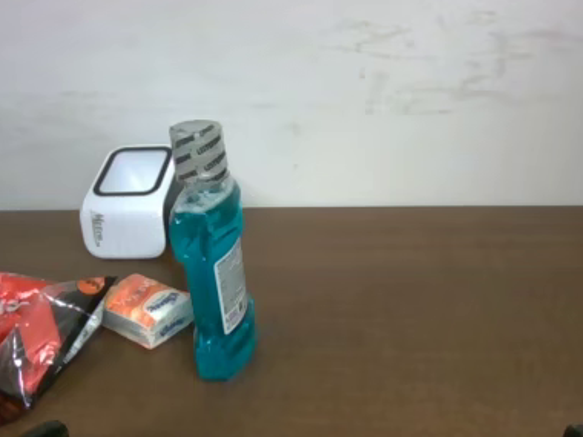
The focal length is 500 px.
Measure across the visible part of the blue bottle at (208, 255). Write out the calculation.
Real size ≈ 17.8 cm
Edge pixels: (194, 120), (221, 380)
Size in the image = √((221 − 194)² + (380 − 120)²) = 261 px
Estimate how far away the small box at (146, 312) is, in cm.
42.4
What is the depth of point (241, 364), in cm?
36.6
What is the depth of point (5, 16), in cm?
56.0
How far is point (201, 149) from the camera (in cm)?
29.5
